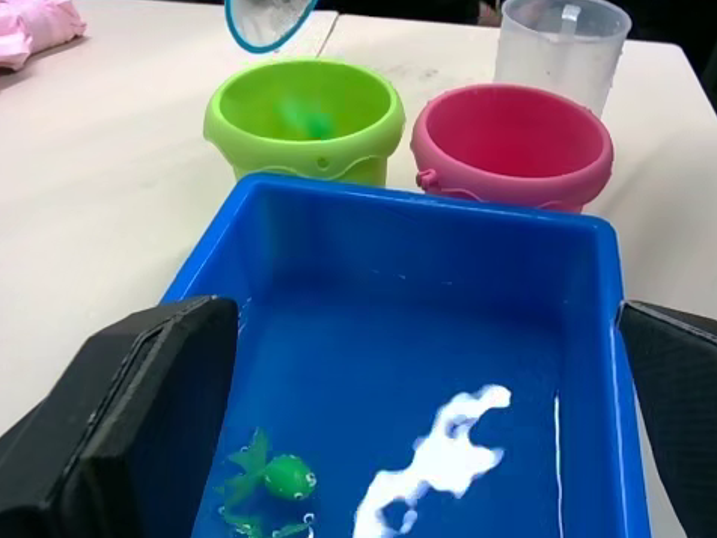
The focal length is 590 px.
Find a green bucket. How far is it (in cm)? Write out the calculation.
Position in the image: (258, 149)
Opposite edges: (206, 115), (403, 125)
Size in pixels = √((403 − 206)² + (125 − 115)²) = 197 px
Physical size ≈ 10.3 cm
Distance from the camera = focal length × physical size ÷ size in pixels = 590 × 10.3 ÷ 197 = 30.8 cm
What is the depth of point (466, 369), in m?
0.283
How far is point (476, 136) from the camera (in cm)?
35.6
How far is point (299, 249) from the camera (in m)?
0.305
